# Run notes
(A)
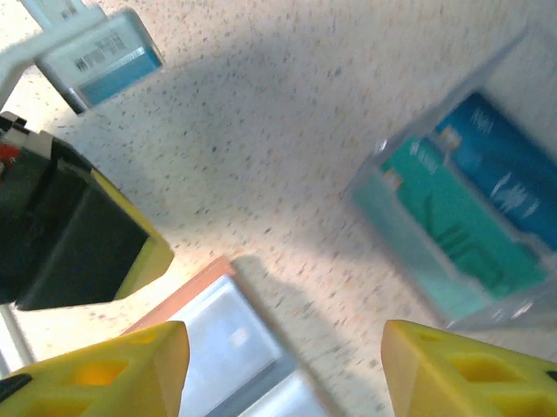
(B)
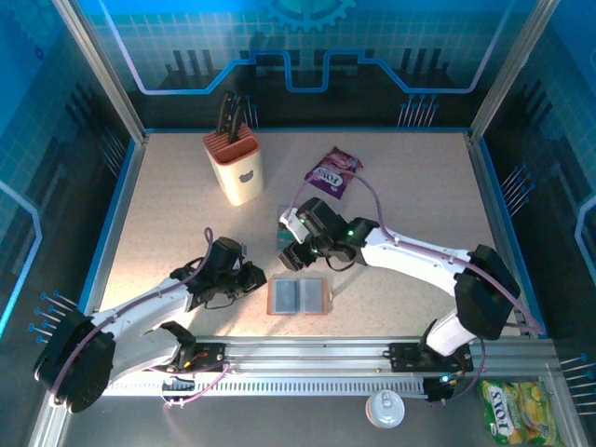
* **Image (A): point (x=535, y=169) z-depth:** 6.3 inches
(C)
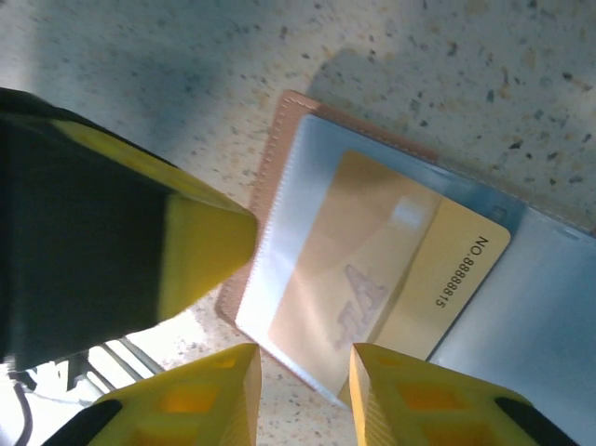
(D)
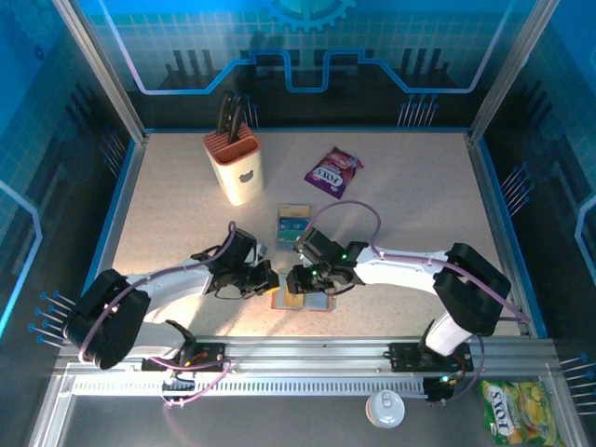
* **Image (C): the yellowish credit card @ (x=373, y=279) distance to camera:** 4.7 inches
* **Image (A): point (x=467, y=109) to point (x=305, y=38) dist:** 5.4 inches
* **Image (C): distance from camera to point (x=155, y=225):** 3.4 inches
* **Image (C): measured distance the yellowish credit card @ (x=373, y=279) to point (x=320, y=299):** 0.9 inches
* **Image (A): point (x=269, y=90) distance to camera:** 9.9 inches
